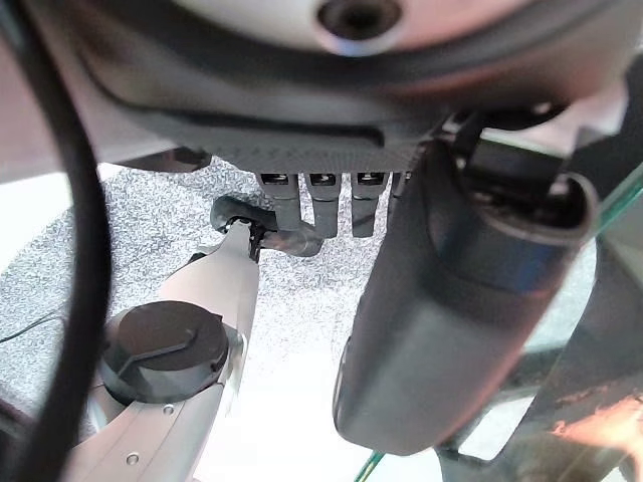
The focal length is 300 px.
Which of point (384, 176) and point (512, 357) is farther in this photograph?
point (384, 176)

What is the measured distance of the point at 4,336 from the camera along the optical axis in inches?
27.98

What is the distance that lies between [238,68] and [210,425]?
9.18 inches

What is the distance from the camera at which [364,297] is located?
2.53 inches

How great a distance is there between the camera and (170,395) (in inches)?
8.54

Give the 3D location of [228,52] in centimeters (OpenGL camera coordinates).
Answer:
(-1.5, 2.8, -4.3)

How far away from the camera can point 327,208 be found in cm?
17.4

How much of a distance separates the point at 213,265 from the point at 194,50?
1.191 ft

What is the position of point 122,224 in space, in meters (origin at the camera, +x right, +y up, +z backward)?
(-0.407, 0.053, -0.576)

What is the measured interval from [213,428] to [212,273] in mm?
179

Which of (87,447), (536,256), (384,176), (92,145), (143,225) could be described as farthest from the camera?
(143,225)

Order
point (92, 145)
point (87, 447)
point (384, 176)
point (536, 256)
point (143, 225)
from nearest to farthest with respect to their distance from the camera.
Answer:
1. point (536, 256)
2. point (92, 145)
3. point (384, 176)
4. point (87, 447)
5. point (143, 225)

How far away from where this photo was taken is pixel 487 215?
40 millimetres

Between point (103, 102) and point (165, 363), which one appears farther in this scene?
point (165, 363)

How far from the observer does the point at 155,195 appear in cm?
55.4

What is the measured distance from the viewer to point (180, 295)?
31.8 centimetres

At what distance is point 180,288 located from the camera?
0.33 m

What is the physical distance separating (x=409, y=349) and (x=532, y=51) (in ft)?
0.16

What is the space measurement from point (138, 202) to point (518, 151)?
64.8 cm

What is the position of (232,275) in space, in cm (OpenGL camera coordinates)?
(-12.7, -2.8, -36.9)

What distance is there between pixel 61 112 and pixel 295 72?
4.1 centimetres

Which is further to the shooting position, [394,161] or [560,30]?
[394,161]

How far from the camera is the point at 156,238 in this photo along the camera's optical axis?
1.944ft
